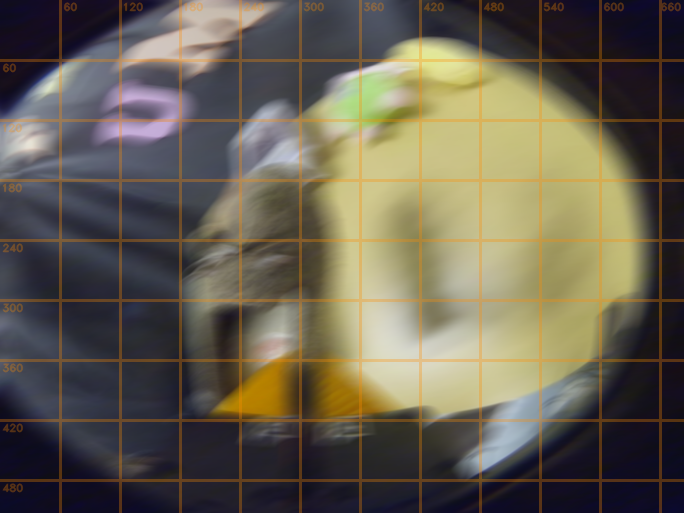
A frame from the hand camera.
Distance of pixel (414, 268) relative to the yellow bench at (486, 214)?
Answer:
Approximately 13.6 centimetres.
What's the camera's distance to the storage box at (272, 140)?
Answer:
Approximately 42.2 centimetres.
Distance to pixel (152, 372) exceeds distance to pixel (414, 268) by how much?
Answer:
Approximately 20.7 centimetres.
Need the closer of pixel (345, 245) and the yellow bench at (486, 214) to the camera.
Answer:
The yellow bench at (486, 214).
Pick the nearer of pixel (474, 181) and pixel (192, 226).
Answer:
Pixel (474, 181).
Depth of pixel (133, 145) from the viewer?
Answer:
Approximately 52.1 centimetres.
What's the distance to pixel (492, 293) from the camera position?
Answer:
Approximately 24.2 centimetres.
